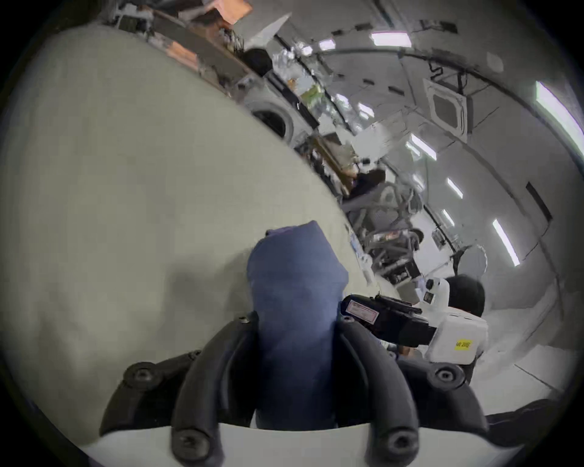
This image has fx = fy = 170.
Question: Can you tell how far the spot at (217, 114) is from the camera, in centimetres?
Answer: The camera is 38.8 centimetres from the spot at (217, 114).

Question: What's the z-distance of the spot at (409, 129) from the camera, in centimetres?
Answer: 512.1 centimetres or so.

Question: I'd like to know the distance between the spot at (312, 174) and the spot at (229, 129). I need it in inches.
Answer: approx 29.8 inches

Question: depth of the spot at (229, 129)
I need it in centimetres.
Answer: Around 38.6 centimetres.

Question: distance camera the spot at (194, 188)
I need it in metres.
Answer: About 0.195 metres.

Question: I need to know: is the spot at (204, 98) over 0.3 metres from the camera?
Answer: yes

